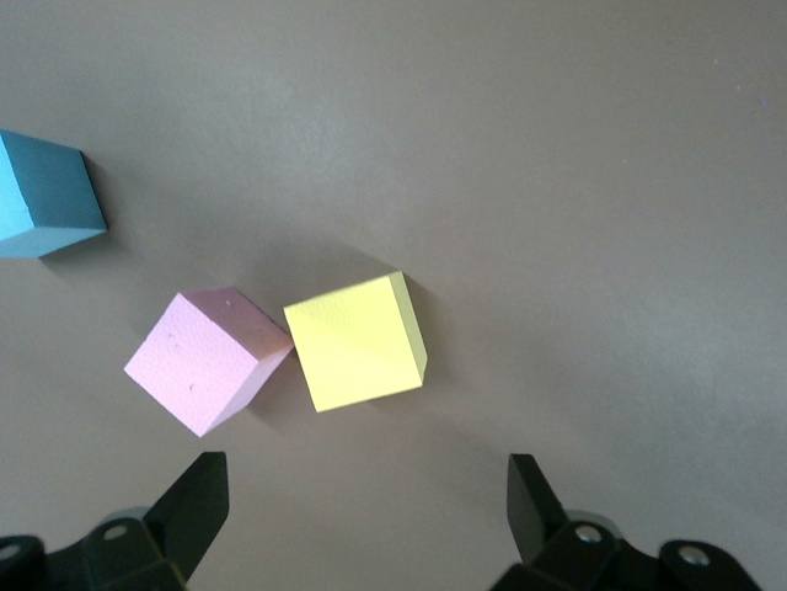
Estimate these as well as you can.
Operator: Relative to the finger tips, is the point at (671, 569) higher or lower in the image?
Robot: lower
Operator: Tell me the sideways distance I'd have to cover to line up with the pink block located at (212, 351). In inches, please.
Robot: left: 3.7 inches
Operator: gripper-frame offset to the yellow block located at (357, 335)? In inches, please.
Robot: left: 0.4 inches / up: 1.4 inches / forward: 3.6 inches
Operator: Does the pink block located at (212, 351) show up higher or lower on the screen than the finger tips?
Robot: higher
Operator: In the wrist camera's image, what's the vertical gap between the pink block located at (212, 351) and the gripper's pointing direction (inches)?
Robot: up: 1.0 inches
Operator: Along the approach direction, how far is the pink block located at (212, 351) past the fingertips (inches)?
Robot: 4.1 inches
